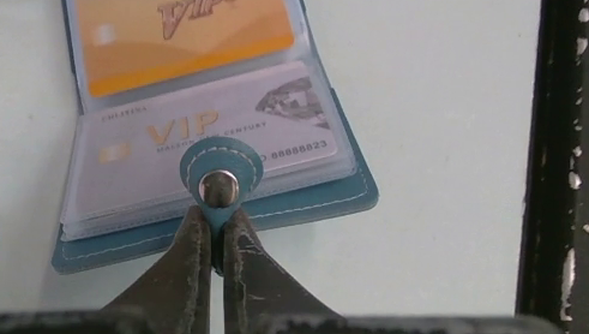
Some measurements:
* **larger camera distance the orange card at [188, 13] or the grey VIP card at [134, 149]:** the orange card
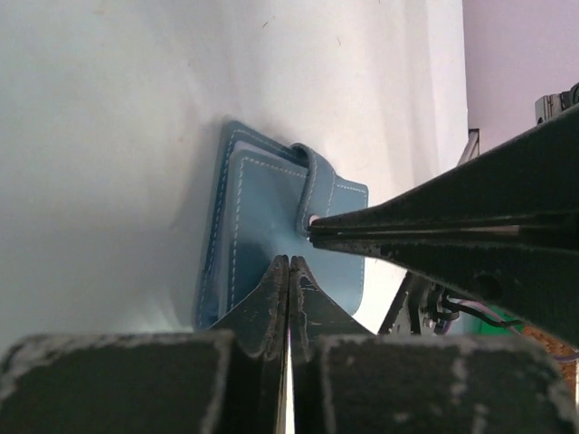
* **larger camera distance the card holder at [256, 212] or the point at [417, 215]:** the card holder at [256, 212]
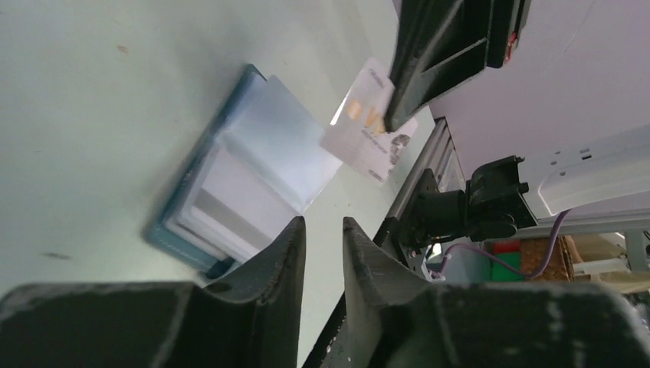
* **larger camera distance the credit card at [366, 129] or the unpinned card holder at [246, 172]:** the unpinned card holder
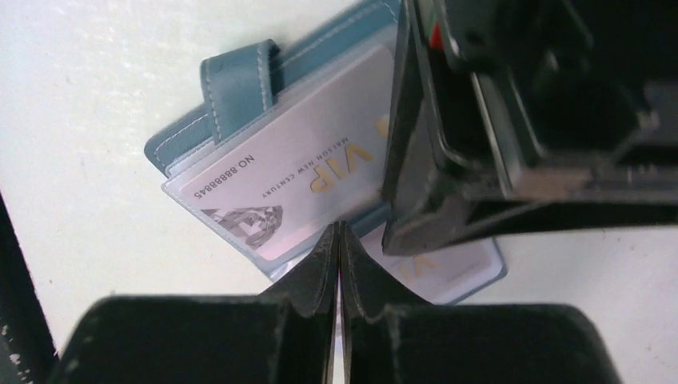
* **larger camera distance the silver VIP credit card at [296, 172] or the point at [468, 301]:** the point at [468, 301]
